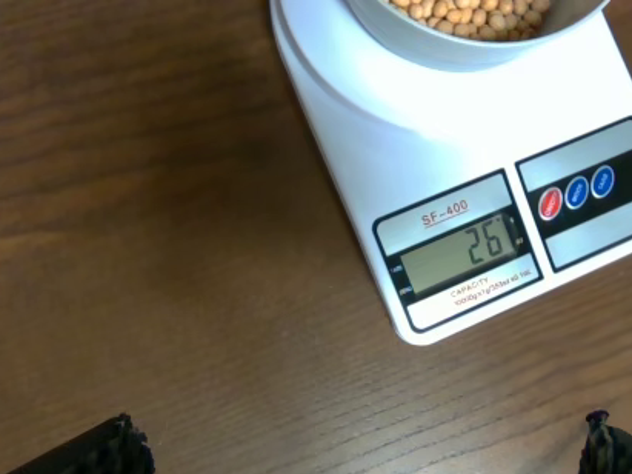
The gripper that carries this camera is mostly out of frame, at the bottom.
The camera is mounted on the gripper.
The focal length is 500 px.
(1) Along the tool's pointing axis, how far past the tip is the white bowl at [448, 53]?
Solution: 12.4 centimetres
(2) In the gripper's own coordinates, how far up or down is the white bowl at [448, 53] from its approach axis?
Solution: Up 6.6 centimetres
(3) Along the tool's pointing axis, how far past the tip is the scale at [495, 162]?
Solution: 15.9 centimetres
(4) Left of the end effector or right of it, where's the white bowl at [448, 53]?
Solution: Right
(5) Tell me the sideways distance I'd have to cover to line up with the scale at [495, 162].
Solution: Right 5.9 centimetres
